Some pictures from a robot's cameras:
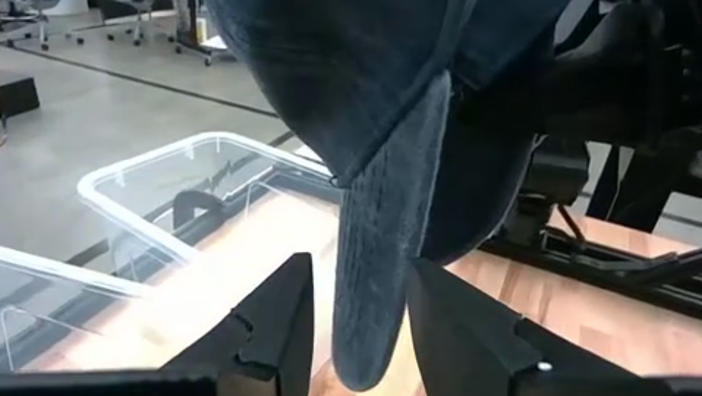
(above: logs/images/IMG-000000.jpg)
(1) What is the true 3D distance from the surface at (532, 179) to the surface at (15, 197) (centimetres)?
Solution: 254.4
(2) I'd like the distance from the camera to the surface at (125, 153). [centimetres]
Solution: 278.4
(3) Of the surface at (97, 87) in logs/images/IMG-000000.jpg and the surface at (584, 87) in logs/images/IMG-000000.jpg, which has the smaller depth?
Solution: surface at (584, 87) in logs/images/IMG-000000.jpg
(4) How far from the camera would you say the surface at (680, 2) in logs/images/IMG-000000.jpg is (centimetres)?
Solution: 19.6
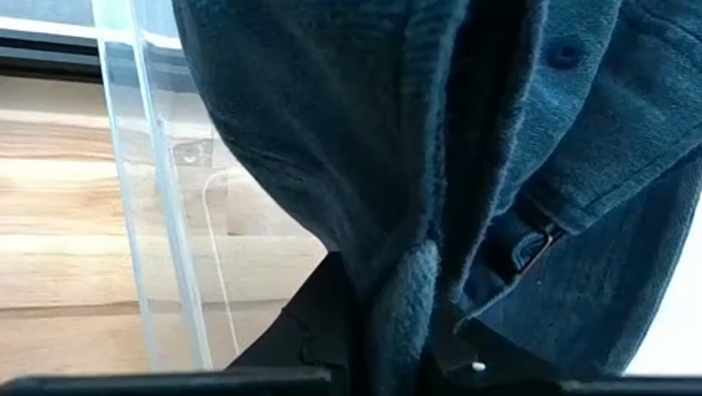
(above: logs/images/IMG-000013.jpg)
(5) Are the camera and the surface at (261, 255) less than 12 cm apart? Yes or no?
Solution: no
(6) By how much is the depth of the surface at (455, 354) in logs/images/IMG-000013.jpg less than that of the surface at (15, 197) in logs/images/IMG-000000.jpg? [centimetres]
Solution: 220.3
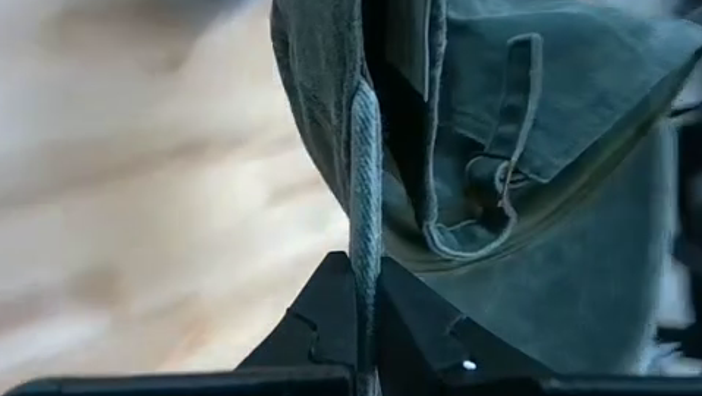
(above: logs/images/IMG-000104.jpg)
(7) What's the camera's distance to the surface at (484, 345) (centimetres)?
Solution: 6.7
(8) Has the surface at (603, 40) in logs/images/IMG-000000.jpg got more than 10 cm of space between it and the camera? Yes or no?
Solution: yes
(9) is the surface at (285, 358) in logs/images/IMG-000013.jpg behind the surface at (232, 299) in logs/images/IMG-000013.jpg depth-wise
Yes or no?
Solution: no
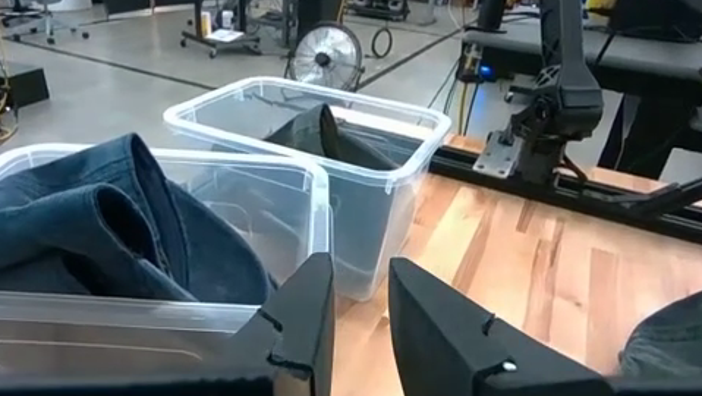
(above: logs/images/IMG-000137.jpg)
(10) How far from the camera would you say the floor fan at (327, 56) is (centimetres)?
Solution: 321.1
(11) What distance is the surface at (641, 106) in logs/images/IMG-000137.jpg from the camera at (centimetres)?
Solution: 90.8
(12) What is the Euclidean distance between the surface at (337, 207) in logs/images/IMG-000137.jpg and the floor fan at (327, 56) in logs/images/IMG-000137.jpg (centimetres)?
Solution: 294.1
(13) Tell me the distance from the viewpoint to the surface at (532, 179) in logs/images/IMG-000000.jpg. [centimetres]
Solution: 57.6
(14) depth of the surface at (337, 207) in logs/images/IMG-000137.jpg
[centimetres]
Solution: 43.8
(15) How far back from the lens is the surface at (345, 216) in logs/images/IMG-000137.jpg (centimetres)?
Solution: 44.1
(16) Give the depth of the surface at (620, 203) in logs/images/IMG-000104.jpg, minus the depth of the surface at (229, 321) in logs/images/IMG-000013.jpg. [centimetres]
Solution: -5.8
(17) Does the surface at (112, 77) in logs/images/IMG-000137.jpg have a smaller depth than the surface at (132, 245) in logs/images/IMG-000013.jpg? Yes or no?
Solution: no
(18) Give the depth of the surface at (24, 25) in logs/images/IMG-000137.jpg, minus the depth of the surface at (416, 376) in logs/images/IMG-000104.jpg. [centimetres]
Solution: 445.8
